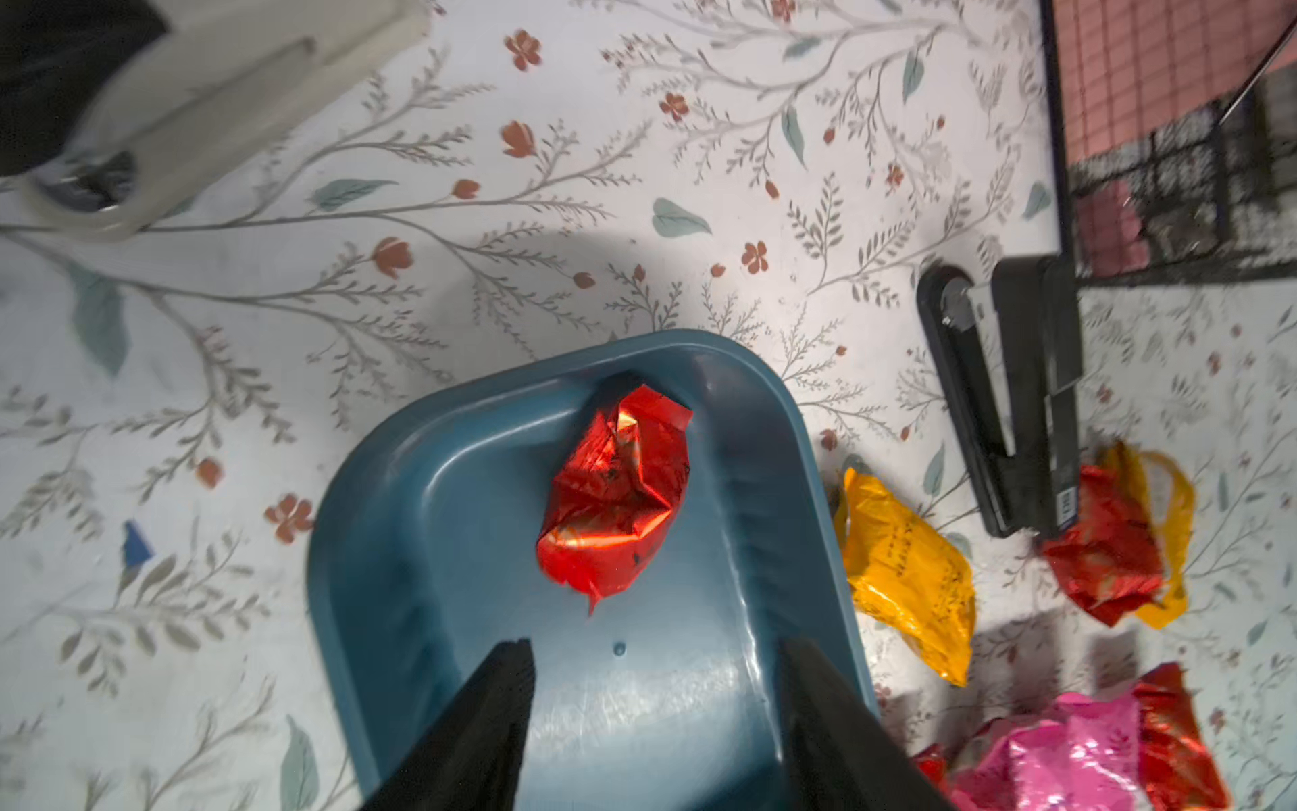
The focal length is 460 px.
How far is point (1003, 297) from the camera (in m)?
0.23
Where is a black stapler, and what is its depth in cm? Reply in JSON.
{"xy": [1024, 480], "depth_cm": 25.6}
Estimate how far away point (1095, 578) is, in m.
0.26
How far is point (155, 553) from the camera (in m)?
0.17
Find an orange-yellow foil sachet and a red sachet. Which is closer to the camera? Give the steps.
Orange-yellow foil sachet: at (907, 572), depth ≈ 21.1 cm
Red sachet: at (623, 477), depth ≈ 18.7 cm
Comparison: 18.7 < 21.1
Closer: red sachet
